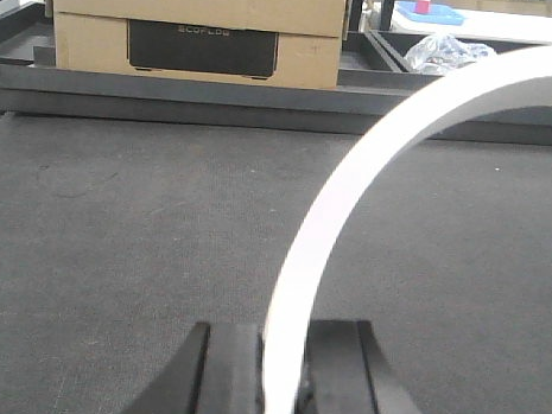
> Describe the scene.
A dark grey surface fills most of the view, with a curved white tube-like object arching across the right side in the foreground. Dark gripper fingers show at the bottom edge. At the back are a cardboard box with a black panel, some clear crumpled plastic and a blue item on a white surface.
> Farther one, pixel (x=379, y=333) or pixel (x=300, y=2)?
Probably pixel (x=300, y=2).
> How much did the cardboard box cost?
I can't tell the cost of the box from the photo.
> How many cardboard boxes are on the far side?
There is one cardboard box in view.
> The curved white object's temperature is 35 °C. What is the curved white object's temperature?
The curved white object's temperature is 35 °C.
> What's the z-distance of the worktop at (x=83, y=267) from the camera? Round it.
Maybe 62 centimetres.
